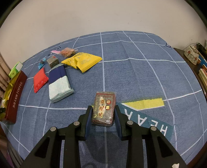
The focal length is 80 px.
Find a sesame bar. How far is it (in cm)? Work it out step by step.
Position in the image: (104, 107)
Endpoints: (101, 126), (106, 91)
Size in pixels = √((106 - 101)² + (126 - 91)²) = 35 px
Real size ≈ 5.1 cm
Depth = focal length · real size / size in pixels = 80 · 5.1 / 35 = 11.7 cm
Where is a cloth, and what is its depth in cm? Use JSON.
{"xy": [129, 72], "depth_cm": 16.9}
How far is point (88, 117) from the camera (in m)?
0.09
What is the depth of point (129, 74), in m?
0.17
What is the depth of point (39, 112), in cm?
13.7
